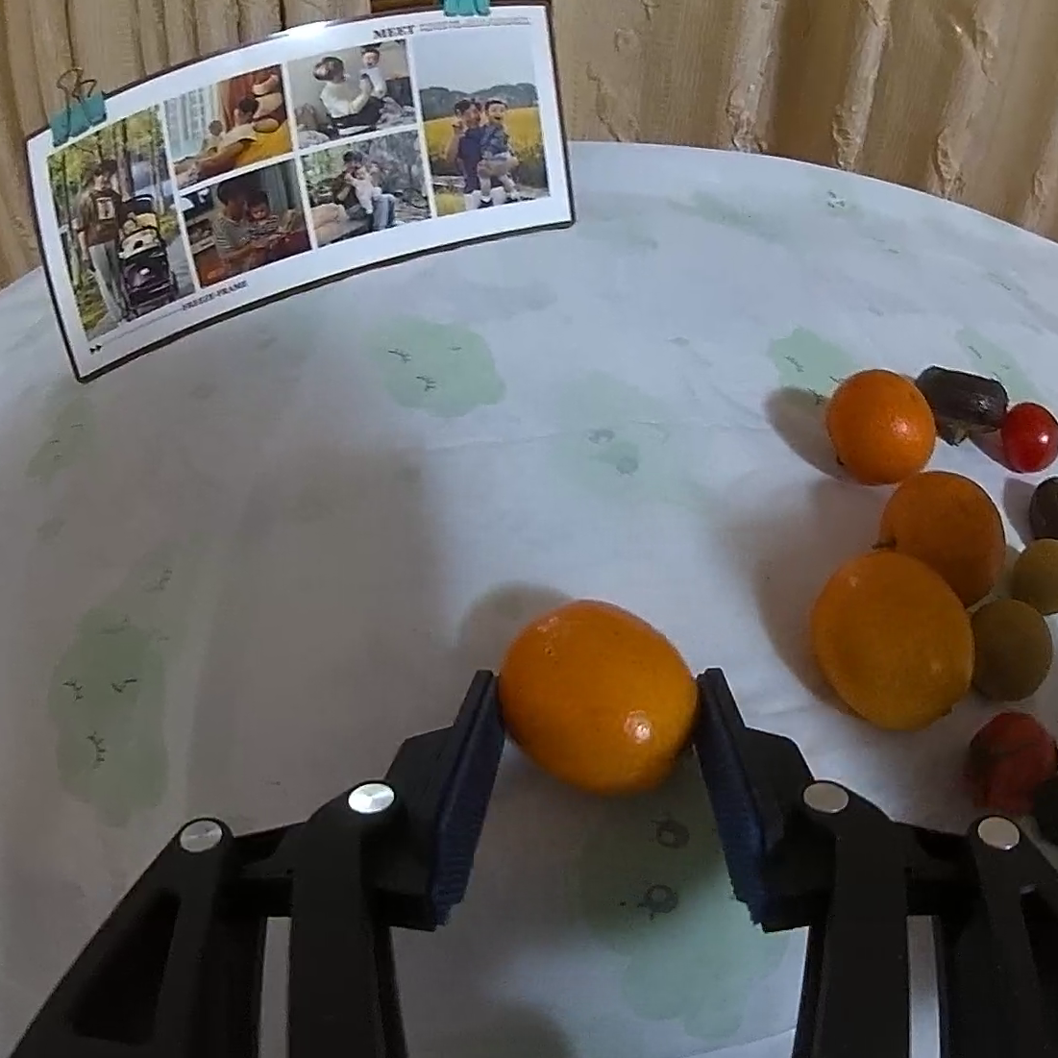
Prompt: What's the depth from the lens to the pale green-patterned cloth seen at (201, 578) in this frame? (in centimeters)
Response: About 14.6 centimeters

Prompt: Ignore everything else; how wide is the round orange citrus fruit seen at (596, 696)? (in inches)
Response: About 1.5 inches

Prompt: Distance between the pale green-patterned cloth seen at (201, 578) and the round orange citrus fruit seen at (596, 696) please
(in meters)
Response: About 0.126 meters

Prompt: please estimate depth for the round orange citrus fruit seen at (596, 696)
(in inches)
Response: About 4.0 inches

